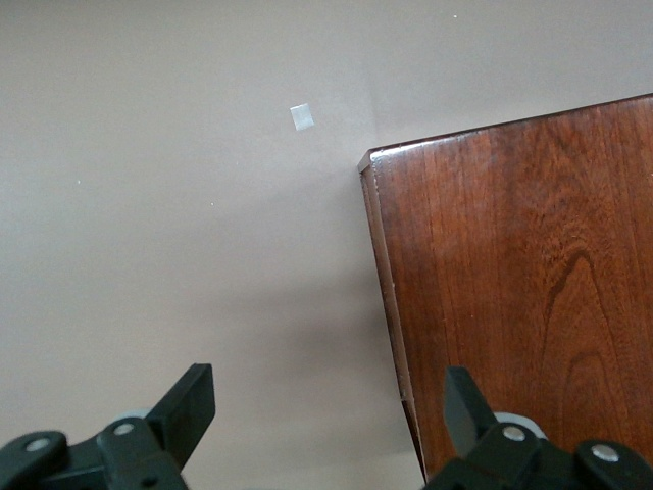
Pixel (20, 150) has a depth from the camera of 523 millimetres.
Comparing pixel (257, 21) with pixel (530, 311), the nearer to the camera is pixel (530, 311).
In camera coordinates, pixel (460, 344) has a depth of 334 millimetres.
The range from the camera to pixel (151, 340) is 557 millimetres.
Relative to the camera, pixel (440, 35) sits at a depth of 491 millimetres.
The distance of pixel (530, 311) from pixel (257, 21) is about 456 millimetres.
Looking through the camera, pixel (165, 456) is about 93 millimetres away.
